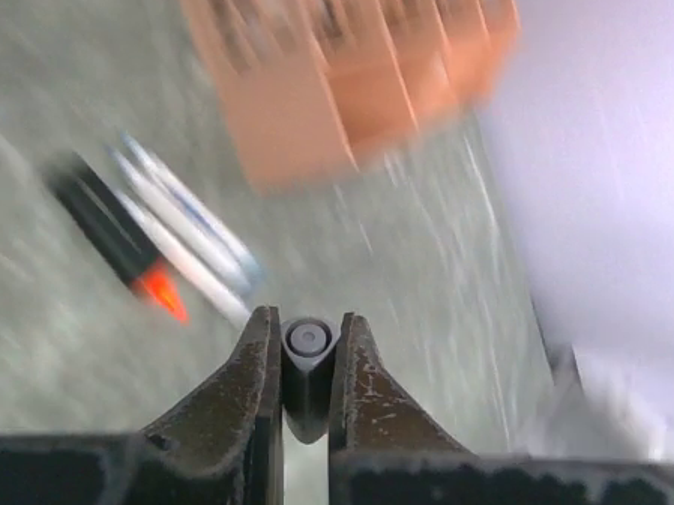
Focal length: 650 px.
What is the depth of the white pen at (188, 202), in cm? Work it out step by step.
Actual size ~ 12.0 cm
Edges: (122, 135), (260, 275)
Size in pixels = sqrt((260 - 122)**2 + (275 - 135)**2) = 197 px
Depth = focal length * actual size / size in pixels = 650 * 12.0 / 197 = 39.6 cm
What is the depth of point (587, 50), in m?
0.68
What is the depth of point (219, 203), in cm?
40.9
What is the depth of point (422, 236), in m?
0.58
